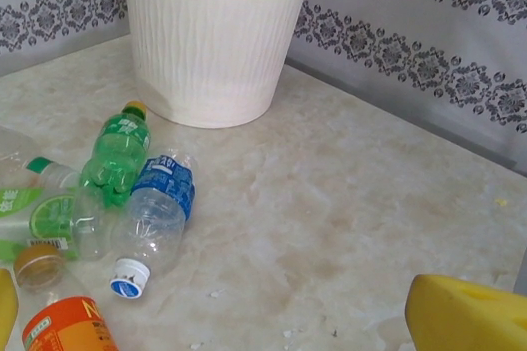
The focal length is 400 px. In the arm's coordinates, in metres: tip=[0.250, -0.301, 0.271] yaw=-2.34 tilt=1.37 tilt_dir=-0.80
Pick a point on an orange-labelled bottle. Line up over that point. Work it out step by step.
Orange-labelled bottle: at (69, 345)
Spot straight below the gripper: below the image
Error right in the image ≈ -0.074 m
Error up in the image ≈ 0.074 m
Image right, in the arm's axes = (cos(yaw), sin(yaw)) = (cos(-2.34), sin(-2.34)) = (-0.696, -0.718)
Image up, in the arm's axes = (-sin(yaw), cos(yaw)) = (0.718, -0.696)
Move = error right × image right + error up × image up = -0.074 × (-0.696, -0.718) + 0.074 × (0.718, -0.696) = (0.105, 0.002) m
New position = tip + move = (0.250, -0.301) + (0.105, 0.002) = (0.355, -0.299) m
Length of the move = √(0.105² + 0.002²) = 0.105 m
Lined up already (within 0.02 m)? 0.105 ≥ 0.02, so no
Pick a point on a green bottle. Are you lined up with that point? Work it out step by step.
Green bottle: at (111, 170)
Spot straight below the gripper: below the image
Error right in the image ≈ -0.081 m
Error up in the image ≈ 0.254 m
Image right, in the arm's axes = (cos(yaw), sin(yaw)) = (cos(-2.34), sin(-2.34)) = (-0.696, -0.718)
Image up, in the arm's axes = (-sin(yaw), cos(yaw)) = (0.718, -0.696)
Move = error right × image right + error up × image up = -0.081 × (-0.696, -0.718) + 0.254 × (0.718, -0.696) = (0.239, -0.119) m
New position = tip + move = (0.250, -0.301) + (0.239, -0.119) = (0.489, -0.420) m
Length of the move = √(0.239² + (-0.119)²) = 0.267 m
Lined up (within 0.02 m)? 0.267 ≥ 0.02, so no
